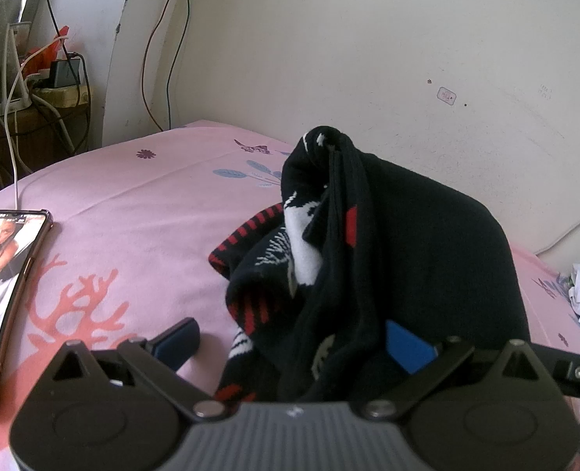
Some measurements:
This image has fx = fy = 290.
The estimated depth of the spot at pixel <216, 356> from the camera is 142mm.
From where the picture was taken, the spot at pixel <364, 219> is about 136mm away.
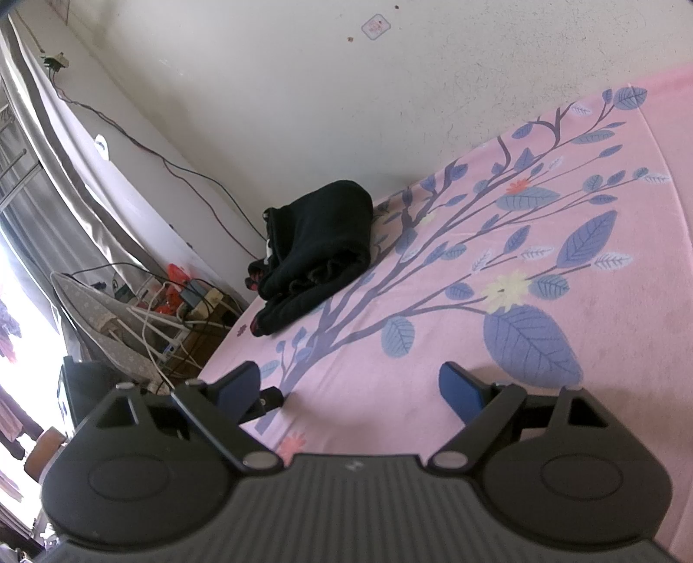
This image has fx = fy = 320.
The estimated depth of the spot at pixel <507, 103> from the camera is 287mm.
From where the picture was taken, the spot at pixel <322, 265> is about 352mm away.
